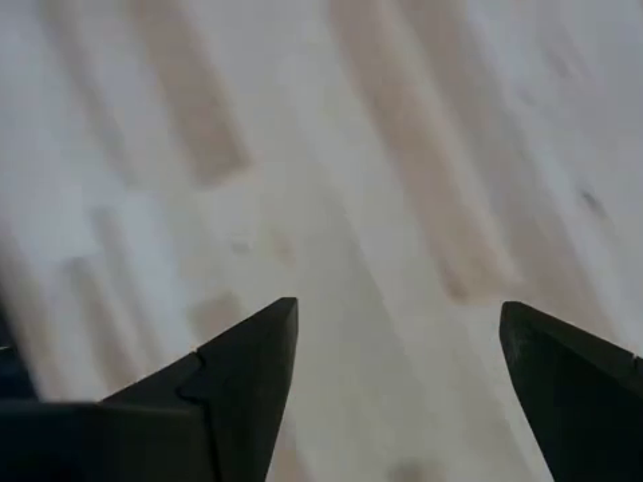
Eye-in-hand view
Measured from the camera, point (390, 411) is 28.4 cm away.
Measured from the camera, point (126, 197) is 33.8 cm away.
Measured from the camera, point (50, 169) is 35.6 cm away.
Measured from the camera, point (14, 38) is 36.5 cm away.
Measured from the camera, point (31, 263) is 36.1 cm away.
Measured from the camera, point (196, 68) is 32.3 cm away.
